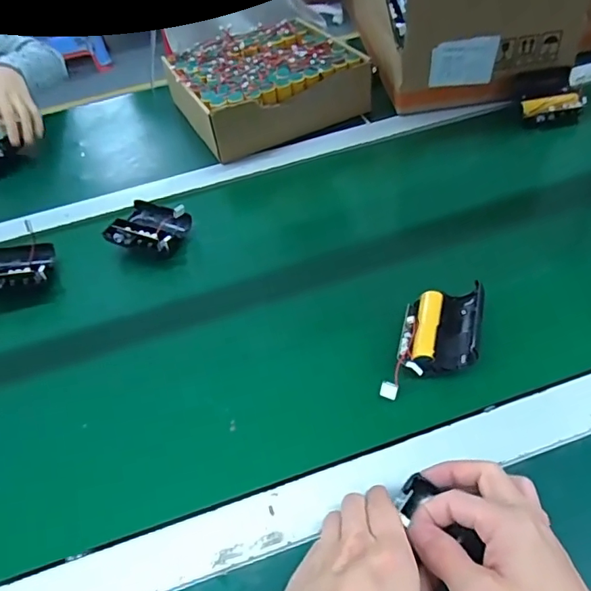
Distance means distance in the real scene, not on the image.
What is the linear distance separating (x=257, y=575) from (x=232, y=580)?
17 millimetres

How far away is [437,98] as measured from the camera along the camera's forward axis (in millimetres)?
688

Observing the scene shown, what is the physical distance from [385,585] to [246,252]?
630mm

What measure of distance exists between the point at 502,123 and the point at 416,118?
0.379 ft

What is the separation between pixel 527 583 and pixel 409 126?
23.12 inches

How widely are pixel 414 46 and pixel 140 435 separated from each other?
0.731 metres

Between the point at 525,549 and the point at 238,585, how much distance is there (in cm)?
18.1

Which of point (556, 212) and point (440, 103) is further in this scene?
point (556, 212)

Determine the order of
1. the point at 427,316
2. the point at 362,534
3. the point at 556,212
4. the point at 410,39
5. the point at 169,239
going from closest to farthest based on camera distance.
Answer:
the point at 362,534 → the point at 427,316 → the point at 169,239 → the point at 410,39 → the point at 556,212

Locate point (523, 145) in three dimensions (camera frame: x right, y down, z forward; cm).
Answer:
(32.2, -21.1, 70.0)

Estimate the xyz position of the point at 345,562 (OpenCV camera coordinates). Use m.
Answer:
(0.027, 0.144, 0.267)

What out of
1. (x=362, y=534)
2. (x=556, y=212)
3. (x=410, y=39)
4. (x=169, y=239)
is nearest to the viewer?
(x=362, y=534)

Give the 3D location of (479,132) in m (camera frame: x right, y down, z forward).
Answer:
(0.266, -0.235, 0.718)

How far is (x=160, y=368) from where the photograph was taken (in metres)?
0.849

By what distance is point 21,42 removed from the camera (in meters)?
0.891

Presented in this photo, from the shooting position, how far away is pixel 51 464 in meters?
0.748

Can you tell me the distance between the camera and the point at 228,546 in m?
0.340

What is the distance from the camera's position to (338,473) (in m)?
0.361

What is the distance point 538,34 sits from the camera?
25.21 inches

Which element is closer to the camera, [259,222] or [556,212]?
[259,222]

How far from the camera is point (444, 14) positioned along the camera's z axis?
2.031 ft

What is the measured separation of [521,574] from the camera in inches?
9.65

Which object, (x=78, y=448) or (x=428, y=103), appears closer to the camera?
(x=428, y=103)
